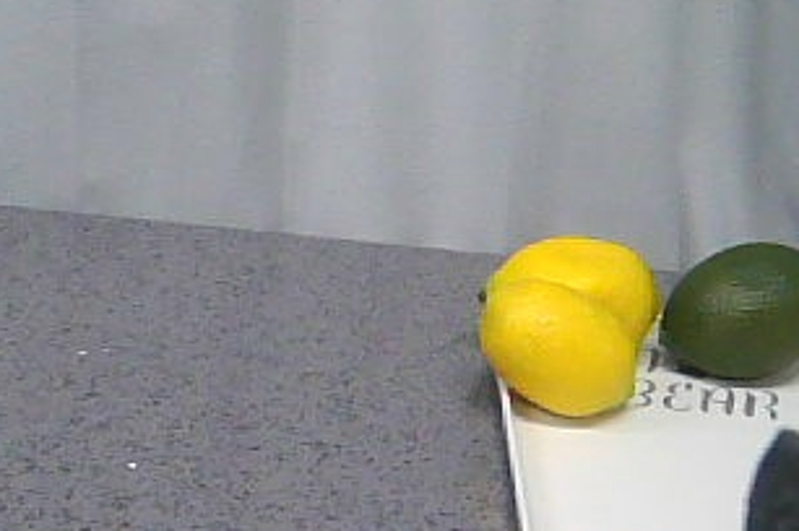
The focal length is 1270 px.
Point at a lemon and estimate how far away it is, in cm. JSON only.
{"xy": [555, 344], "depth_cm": 57.3}
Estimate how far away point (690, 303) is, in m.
0.637
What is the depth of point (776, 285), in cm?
62.4
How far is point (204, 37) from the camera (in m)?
0.735
